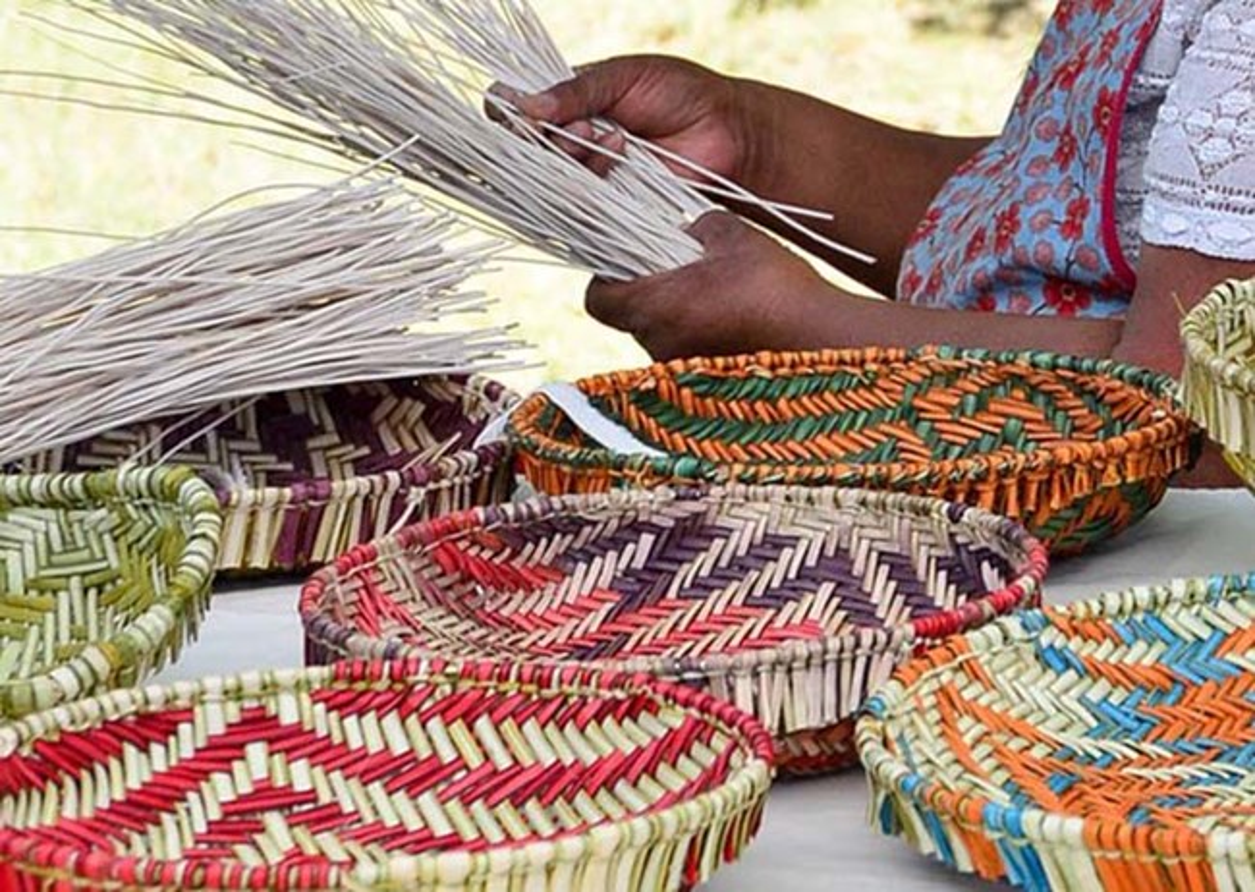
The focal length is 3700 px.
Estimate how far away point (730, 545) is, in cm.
156.9
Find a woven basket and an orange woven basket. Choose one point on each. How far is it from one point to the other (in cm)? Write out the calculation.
Woven basket: at (690, 593), depth ≈ 156.6 cm
Orange woven basket: at (885, 429), depth ≈ 176.5 cm
Difference across the image ≈ 11.9 cm
Depth difference = 176.5 - 156.6 = 19.9 cm
Distance = sqrt(difference across the image^2 + depth difference^2) = sqrt(11.9^2 + 19.9^2) = 23.2 cm
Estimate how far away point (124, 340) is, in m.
1.617
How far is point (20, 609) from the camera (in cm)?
150.5
